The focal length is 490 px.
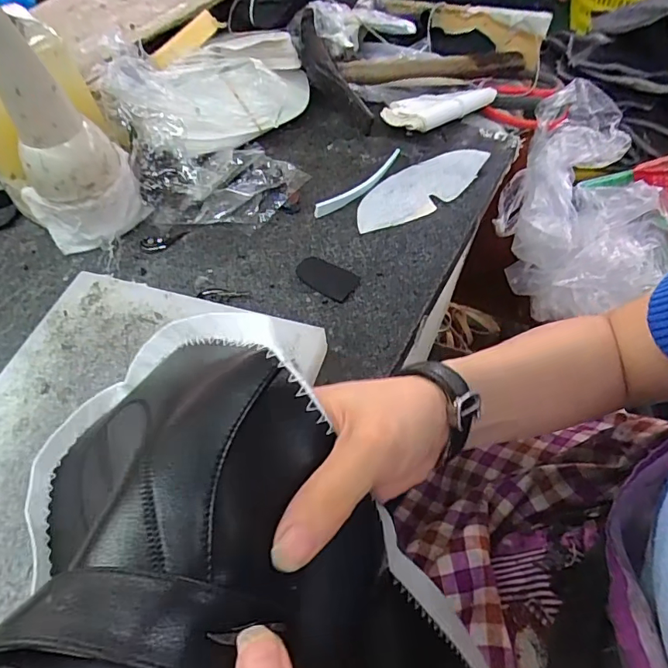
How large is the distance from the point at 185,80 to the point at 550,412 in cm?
41.2

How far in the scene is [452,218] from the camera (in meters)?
0.418

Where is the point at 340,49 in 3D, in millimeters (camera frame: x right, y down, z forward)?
(7, -297, 509)

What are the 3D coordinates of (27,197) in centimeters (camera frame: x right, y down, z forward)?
(-25.6, -11.3, 40.7)

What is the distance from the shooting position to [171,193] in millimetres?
425

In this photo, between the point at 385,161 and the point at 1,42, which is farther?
the point at 385,161

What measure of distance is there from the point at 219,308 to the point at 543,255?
1.129ft

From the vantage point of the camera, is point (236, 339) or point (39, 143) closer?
point (236, 339)

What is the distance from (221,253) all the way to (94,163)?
0.115m

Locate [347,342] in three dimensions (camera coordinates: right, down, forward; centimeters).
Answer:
(1.0, 0.6, 34.9)

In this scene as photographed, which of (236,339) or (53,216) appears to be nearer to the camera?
(236,339)

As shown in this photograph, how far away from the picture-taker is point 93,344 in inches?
12.95

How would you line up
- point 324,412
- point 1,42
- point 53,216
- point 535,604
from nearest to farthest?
point 324,412, point 1,42, point 535,604, point 53,216

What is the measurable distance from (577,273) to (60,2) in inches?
25.75

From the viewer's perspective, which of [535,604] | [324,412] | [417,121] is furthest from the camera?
[417,121]

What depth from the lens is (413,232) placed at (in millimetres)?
410

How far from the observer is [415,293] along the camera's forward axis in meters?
0.372

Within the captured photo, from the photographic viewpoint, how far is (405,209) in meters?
0.423

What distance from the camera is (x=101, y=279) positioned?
1.180 ft

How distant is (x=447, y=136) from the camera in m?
0.481

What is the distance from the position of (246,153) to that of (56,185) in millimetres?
161

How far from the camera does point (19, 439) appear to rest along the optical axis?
0.293 meters

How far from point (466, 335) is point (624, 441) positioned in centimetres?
63.5
